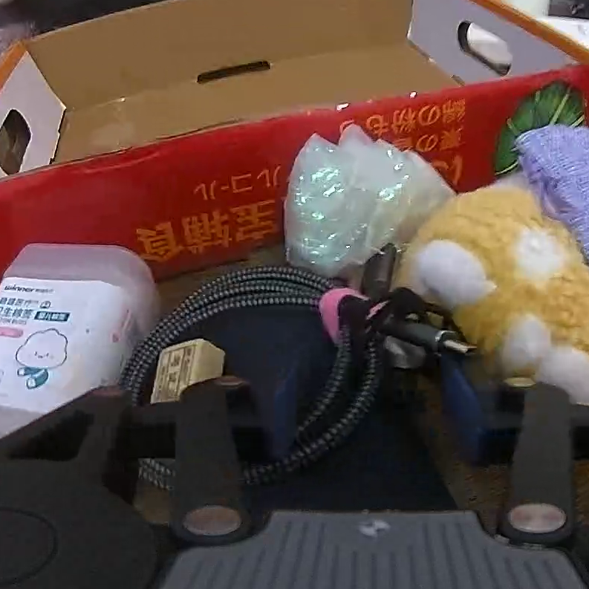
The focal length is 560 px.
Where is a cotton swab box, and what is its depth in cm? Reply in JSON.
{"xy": [48, 334], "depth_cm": 15.9}
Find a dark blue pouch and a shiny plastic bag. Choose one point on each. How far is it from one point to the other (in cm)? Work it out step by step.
Dark blue pouch: pixel (301, 356), depth ≈ 16.6 cm
Shiny plastic bag: pixel (353, 200), depth ≈ 18.7 cm
Difference across the image ≈ 5.1 cm
Depth difference = 18.7 - 16.6 = 2.1 cm
Total distance = sqrt(difference across the image^2 + depth difference^2) = sqrt(5.1^2 + 2.1^2) = 5.5 cm
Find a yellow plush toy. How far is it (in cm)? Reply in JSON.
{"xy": [531, 304], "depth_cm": 15.8}
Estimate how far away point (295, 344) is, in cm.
17.1
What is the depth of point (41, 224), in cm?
19.6
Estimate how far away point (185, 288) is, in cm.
23.5
